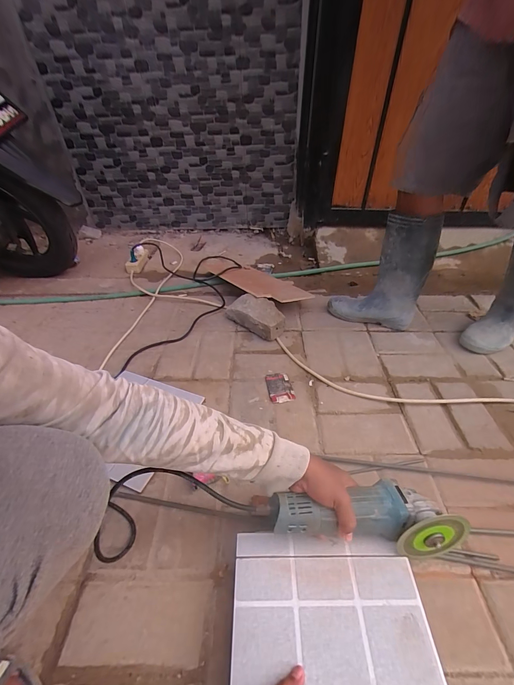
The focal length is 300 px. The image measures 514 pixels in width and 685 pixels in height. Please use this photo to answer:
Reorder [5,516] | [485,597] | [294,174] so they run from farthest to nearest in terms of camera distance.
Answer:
[294,174] → [485,597] → [5,516]

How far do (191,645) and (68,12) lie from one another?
1.895 meters

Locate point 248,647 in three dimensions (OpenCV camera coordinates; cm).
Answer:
(-1.1, 37.8, 36.7)

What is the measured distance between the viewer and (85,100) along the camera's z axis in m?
1.307

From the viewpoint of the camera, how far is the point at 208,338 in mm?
965

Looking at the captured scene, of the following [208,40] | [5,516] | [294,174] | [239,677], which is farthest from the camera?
[294,174]

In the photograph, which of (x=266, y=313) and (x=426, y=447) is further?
(x=266, y=313)

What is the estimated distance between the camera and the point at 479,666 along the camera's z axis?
40.8 centimetres

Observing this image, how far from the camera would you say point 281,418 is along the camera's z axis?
0.726 meters

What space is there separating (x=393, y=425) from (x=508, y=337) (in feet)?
1.681

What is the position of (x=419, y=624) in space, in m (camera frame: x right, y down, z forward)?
(0.211, 0.364, 0.379)

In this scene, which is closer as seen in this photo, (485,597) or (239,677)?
(239,677)

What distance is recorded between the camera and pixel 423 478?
23.74 inches

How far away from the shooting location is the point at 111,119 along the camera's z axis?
1368 millimetres

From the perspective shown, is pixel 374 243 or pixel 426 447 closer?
pixel 426 447

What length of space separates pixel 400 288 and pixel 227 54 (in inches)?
50.07

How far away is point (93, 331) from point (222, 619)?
0.873 meters

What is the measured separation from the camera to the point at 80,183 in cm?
153.3

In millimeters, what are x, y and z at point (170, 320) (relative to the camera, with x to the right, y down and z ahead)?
(-300, -75, 1045)

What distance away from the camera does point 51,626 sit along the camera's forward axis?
44.9cm

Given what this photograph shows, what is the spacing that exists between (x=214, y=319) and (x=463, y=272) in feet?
3.494

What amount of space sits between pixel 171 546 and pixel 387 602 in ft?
1.145

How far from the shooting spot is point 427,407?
0.734m
